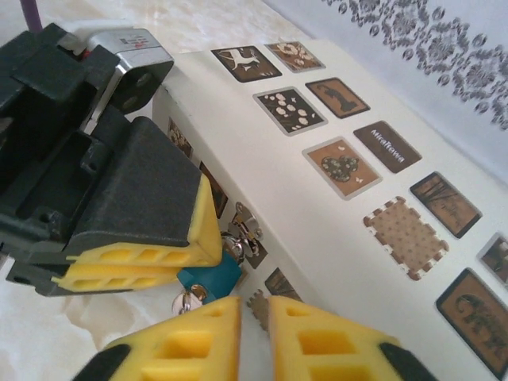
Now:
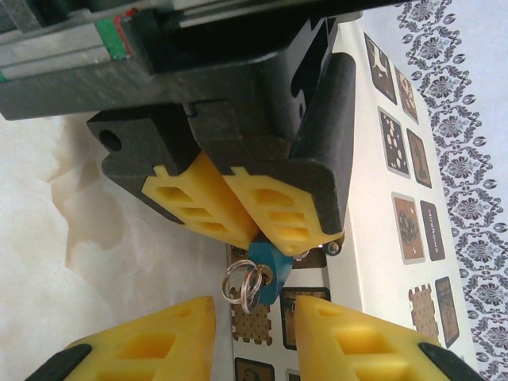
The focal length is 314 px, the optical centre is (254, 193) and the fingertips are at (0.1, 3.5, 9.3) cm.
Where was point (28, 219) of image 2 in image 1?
[61, 343]
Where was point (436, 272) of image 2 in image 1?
[410, 179]
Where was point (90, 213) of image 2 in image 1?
[101, 315]
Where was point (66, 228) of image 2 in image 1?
[89, 335]
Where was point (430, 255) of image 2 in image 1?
[391, 169]
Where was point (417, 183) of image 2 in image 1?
[343, 119]
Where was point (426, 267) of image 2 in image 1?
[387, 184]
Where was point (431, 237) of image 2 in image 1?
[386, 153]
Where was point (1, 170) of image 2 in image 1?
[29, 324]
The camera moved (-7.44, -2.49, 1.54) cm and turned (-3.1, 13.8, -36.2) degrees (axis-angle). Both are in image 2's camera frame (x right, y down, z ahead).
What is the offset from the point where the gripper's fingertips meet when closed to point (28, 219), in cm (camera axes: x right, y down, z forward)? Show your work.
Match in image 1: (61, 343)
Lens distortion: small
Corrected for the turn = (61, 343) rotated by (3.1, -13.8, 36.2) degrees = (-120, 157)
Disparity in x = -120 - 28 = -148 px
Pixels from centre = -120 - 254 = -374 px
Depth = (focal length * move right - pixels from centre * move ahead) / disparity = (314 * (-7.44) - (-374) * 1.54) / (-148) = (-2336.16 - (-575.96)) / (-148) = -1760.2 / (-148) = 11.9 cm
Right of the camera = (x - centre x) * depth / focal length = (28 - 254) * 11.9 / 314 = -8.6 cm
Down from the camera = (y - centre y) * depth / focal length = (219 - 193) * 11.9 / 314 = 1.0 cm
Offset = (right, down, depth) - fingertips = (-8.6, 1.0, 11.9) - (0.1, 3.5, 9.3) = (-8.7, -2.5, 2.6) cm
Would closing now pinch that exact spot? no
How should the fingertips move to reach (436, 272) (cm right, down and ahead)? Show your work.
Match in image 1: (410, 179)
Lens distortion: small
Corrected for the turn = (410, 179) rotated by (3.1, -13.8, 36.2) degrees = (314, 230)
Disparity in x = 314 - 436 = -122 px
Pixels from centre = 314 - 254 = 60 px
Depth = (focal length * move right - pixels from centre * move ahead) / disparity = (314 * (-7.44) - 60 * 1.54) / (-122) = (-2336.16 - 92.4) / (-122) = -2428.56 / (-122) = 19.9 cm
Right of the camera ≈ 11.8 cm
Down from the camera ≈ 5.1 cm
Offset = (right, down, depth) - fingertips = (11.8, 5.1, 19.9) - (0.1, 3.5, 9.3) = (11.7, 1.6, 10.6) cm
Would closing now pinch that exact spot? no
